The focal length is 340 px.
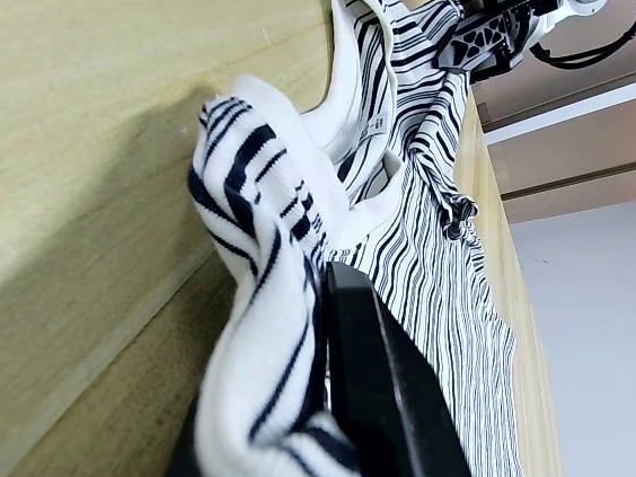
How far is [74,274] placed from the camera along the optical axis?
0.072 meters

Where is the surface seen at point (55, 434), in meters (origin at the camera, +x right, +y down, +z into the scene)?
(-0.049, 0.037, 0.064)

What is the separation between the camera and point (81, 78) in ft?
0.269

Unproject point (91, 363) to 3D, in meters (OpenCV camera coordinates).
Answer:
(-0.047, 0.026, 0.071)

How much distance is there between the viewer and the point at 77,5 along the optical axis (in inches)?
3.32

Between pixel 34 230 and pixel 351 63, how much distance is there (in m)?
0.169

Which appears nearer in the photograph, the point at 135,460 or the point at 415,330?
the point at 135,460

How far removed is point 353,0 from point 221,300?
189mm

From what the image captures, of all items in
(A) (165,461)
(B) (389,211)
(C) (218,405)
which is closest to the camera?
(C) (218,405)

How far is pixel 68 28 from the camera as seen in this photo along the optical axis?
82mm

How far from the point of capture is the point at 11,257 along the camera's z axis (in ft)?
0.210

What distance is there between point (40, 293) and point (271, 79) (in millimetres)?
115

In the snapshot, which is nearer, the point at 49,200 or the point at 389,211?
the point at 49,200

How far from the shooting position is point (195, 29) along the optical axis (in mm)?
116

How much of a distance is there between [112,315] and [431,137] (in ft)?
0.758

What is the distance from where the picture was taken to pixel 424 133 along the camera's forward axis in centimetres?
24.3

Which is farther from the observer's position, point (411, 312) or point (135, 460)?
point (411, 312)

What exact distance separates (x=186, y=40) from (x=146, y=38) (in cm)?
1.6

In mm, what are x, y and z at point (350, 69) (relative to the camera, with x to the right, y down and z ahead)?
(17, -91, 187)

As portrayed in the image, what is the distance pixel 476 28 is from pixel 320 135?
19.9cm

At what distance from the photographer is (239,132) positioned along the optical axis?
0.286ft

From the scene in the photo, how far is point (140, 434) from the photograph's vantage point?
75 millimetres

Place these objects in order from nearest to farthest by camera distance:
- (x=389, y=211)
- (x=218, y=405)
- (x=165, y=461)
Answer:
(x=218, y=405), (x=165, y=461), (x=389, y=211)
